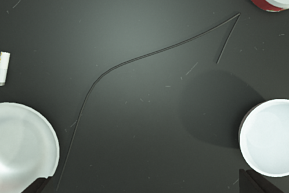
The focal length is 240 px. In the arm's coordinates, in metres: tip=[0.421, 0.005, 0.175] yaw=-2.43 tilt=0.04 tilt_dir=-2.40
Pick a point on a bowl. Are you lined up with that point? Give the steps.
Bowl: pixel (7, 149)
Spot straight below the gripper: (136, 101)
Gap right in the image ~ -0.182 m
Gap up in the image ~ -0.058 m
Image right, in the arm's axes = (cos(yaw), sin(yaw)) = (cos(-2.43), sin(-2.43)) = (-0.757, -0.653)
Image up, in the arm's axes = (-sin(yaw), cos(yaw)) = (0.653, -0.757)
Move = gap right * image right + gap up * image up = -0.182 * (-0.757, -0.653) + (-0.058) * (0.653, -0.757) = (0.100, 0.163) m
Goal = tip + move = (0.421, 0.005) + (0.100, 0.163) = (0.521, 0.168) m
Distance to move = sqrt(0.100**2 + 0.163**2) = 0.191 m
Lined up (within 0.02 m)? 0.191 >= 0.02, so no
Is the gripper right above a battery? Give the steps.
Battery: pixel (2, 68)
Spot straight below the gripper: (136, 101)
Gap right in the image ~ -0.176 m
Gap up in the image ~ 0.054 m
Image right, in the arm's axes = (cos(yaw), sin(yaw)) = (cos(-2.43), sin(-2.43)) = (-0.757, -0.653)
Image up, in the arm's axes = (-sin(yaw), cos(yaw)) = (0.653, -0.757)
Move = gap right * image right + gap up * image up = -0.176 * (-0.757, -0.653) + 0.054 * (0.653, -0.757) = (0.168, 0.074) m
Goal = tip + move = (0.421, 0.005) + (0.168, 0.074) = (0.589, 0.079) m
Distance to move = sqrt(0.168**2 + 0.074**2) = 0.184 m
Lined up (within 0.02 m)? 0.184 >= 0.02, so no
